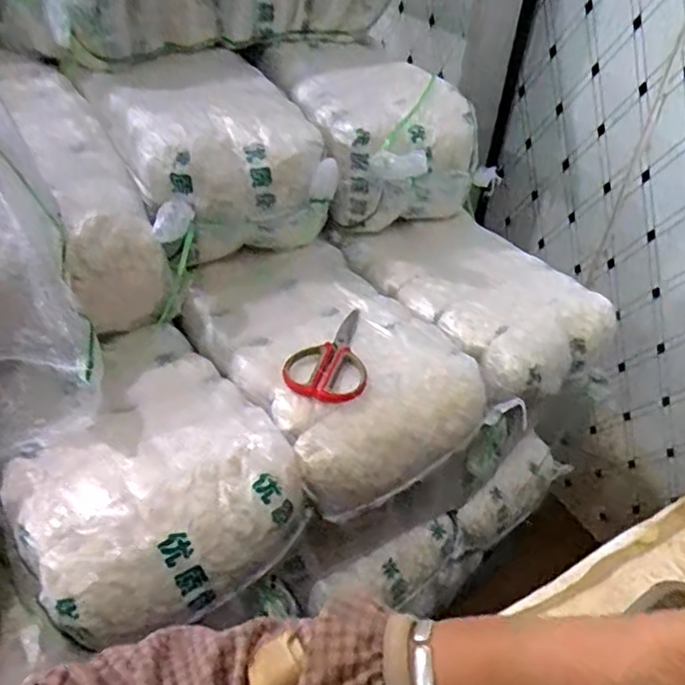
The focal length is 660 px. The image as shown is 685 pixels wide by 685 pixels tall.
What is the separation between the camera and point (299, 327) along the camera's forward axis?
86.0 cm

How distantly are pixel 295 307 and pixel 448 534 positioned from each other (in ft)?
1.532

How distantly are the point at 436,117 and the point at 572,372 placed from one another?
0.440 metres

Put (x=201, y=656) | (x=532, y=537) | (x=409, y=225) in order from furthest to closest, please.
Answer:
(x=532, y=537) → (x=409, y=225) → (x=201, y=656)

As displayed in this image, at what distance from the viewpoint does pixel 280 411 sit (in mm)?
738

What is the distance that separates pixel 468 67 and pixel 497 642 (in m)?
1.265

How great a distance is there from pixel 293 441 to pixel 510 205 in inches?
40.38

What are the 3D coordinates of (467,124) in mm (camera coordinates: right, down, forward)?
(198, -345, 1041)

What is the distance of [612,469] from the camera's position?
4.791 feet

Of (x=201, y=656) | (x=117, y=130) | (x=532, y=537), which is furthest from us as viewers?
(x=532, y=537)

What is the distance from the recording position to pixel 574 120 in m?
1.316

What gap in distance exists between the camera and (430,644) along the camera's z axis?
0.276m

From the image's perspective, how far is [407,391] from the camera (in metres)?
0.773

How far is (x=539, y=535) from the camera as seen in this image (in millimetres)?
1549

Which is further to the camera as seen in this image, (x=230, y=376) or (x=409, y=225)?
(x=409, y=225)

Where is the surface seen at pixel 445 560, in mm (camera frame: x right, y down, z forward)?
(169, 356, 1075)

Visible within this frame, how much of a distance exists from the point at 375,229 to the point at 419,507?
44.7cm

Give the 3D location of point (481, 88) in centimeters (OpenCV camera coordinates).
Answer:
(28.9, -52.8, 136.8)

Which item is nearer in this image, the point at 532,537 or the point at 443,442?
the point at 443,442

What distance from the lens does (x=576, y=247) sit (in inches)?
55.19

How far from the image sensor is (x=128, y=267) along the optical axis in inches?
33.38

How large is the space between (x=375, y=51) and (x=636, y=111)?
0.492m

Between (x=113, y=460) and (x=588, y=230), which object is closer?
(x=113, y=460)
